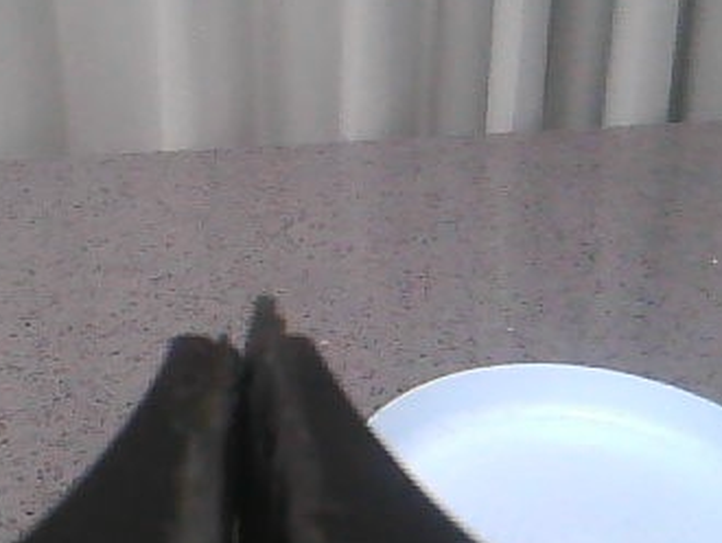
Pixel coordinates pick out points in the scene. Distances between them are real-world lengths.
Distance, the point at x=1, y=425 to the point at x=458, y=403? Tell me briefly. Best guess: 20.2 cm.
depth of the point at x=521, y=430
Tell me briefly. The depth is 48.0 cm.
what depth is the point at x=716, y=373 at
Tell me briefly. Looks like 52.6 cm.
